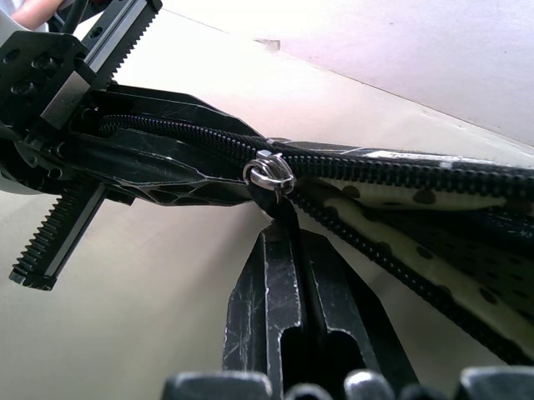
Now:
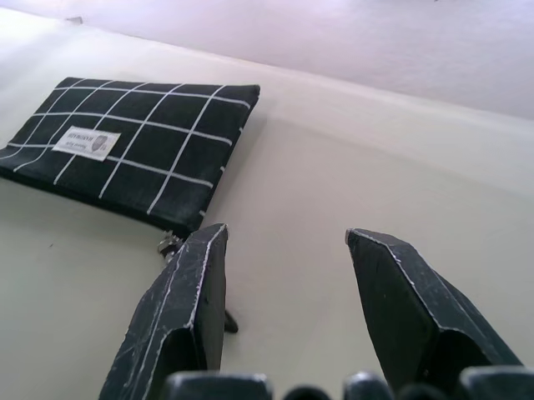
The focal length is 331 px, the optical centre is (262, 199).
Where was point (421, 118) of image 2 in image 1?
out of view
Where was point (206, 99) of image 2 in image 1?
out of view
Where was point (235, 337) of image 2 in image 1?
out of view
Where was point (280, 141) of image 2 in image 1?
out of view
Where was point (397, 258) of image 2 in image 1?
on the gripper
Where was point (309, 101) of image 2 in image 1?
out of view
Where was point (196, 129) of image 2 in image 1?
out of view
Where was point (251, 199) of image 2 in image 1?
out of view
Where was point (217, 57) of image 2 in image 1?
out of view
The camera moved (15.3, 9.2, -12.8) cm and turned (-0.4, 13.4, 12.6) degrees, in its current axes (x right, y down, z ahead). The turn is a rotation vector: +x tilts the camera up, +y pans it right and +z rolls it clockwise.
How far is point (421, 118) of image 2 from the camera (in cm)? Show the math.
In image 1: out of view, so can't triangulate
Estimated depth ≈ 22.0 cm
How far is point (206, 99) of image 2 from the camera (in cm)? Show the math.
In image 1: out of view, so can't triangulate
Estimated depth ≈ 24.3 cm
